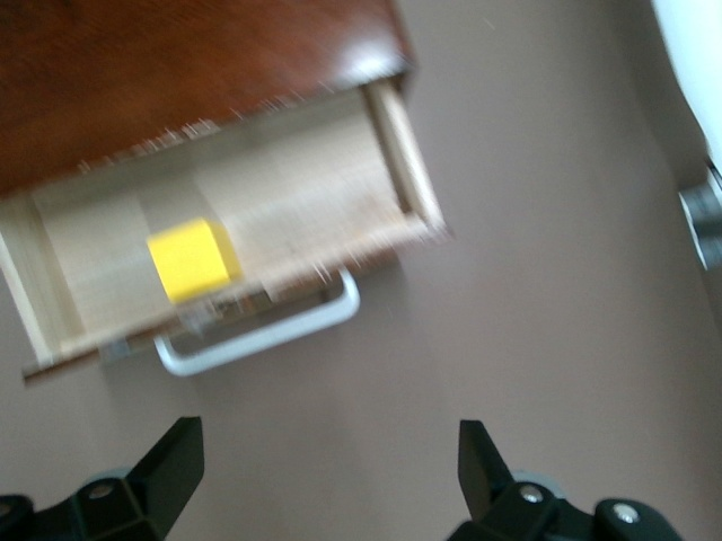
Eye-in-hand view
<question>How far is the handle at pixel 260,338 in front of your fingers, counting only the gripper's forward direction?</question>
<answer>17.9 cm</answer>
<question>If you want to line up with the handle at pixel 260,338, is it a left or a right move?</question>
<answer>left</answer>
